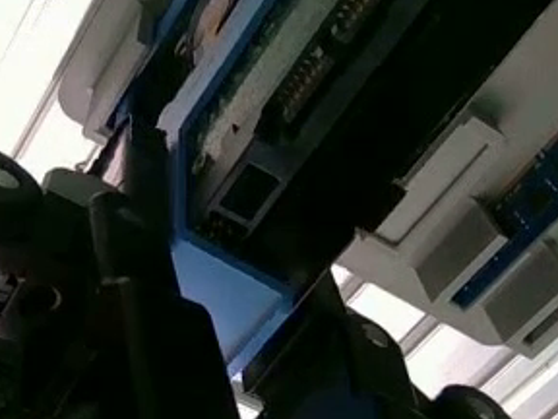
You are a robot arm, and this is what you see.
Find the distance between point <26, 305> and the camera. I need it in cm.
Around 11.0 centimetres.

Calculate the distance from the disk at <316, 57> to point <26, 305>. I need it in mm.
Around 57 millimetres.

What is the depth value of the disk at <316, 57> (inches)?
Around 4.6 inches.

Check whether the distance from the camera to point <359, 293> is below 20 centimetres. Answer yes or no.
No.

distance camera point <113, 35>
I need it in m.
Around 0.253 metres.

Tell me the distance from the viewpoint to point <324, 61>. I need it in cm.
Around 11.5 centimetres.

